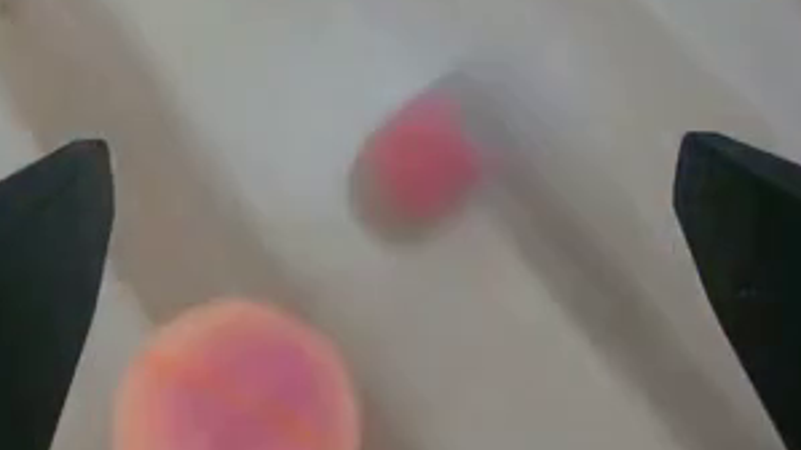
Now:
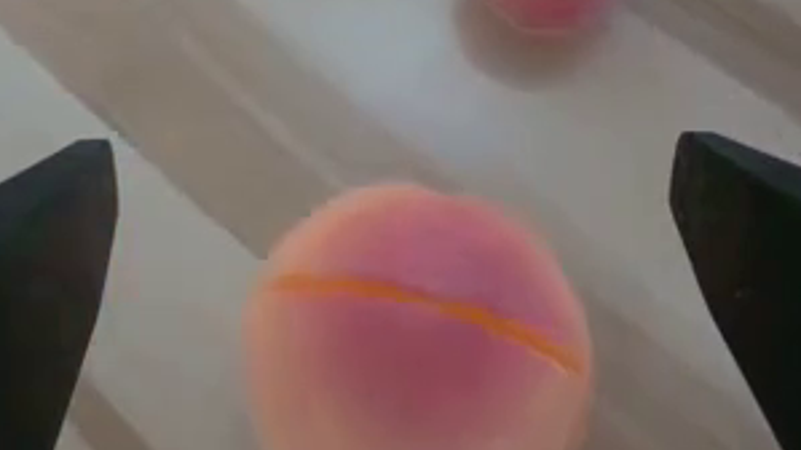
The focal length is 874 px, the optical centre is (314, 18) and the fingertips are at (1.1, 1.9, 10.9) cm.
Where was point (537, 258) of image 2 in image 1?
[333, 380]
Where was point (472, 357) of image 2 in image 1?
[267, 443]
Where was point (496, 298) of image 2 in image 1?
[296, 406]
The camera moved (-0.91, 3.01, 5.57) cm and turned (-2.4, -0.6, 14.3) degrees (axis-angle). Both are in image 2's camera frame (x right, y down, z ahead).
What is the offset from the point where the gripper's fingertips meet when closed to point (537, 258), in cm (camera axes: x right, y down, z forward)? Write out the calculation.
Same point in image 1: (333, 380)
Lens distortion: small
Without the rotation = (333, 380) rotated by (2.4, 0.6, -14.3) degrees = (425, 322)
Disparity in x = 425 − 537 = -112 px
Pixels from centre = 425 − 314 = 111 px
Depth = (focal length × move right − pixels from centre × move ahead) / disparity = (874 × (-0.91) − 111 × 5.57) / (-112) = (-795.34 − 618.27) / (-112) = -1413.61 / (-112) = 12.6 cm
Right of the camera = (x − centre x) × depth / focal length = (537 − 314) × 12.6 / 874 = 3.2 cm
Down from the camera = (y − centre y) × depth / focal length = (258 − 18) × 12.6 / 874 = 3.5 cm
From the fingertips = (right, down, depth) − fingertips = (3.2, 3.5, 12.6) − (1.1, 1.9, 10.9) = (2.1, 1.6, 1.7) cm
Is that point where the fingertips would close? no
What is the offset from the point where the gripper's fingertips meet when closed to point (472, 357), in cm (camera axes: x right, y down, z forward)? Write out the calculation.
Same point in image 1: (267, 443)
Lens distortion: small
Without the rotation = (267, 443) rotated by (2.4, 0.6, -14.3) degrees = (377, 396)
Disparity in x = 377 − 472 = -95 px
Pixels from centre = 377 − 314 = 63 px
Depth = (focal length × move right − pixels from centre × move ahead) / disparity = (874 × (-0.91) − 63 × 5.57) / (-95) = (-795.34 − 350.91) / (-95) = -1146.25 / (-95) = 12.1 cm
Right of the camera = (x − centre x) × depth / focal length = (472 − 314) × 12.1 / 874 = 2.2 cm
Down from the camera = (y − centre y) × depth / focal length = (357 − 18) × 12.1 / 874 = 4.7 cm
From the fingertips = (right, down, depth) − fingertips = (2.2, 4.7, 12.1) − (1.1, 1.9, 10.9) = (1.1, 2.8, 1.2) cm
Is that point where the fingertips would close? no
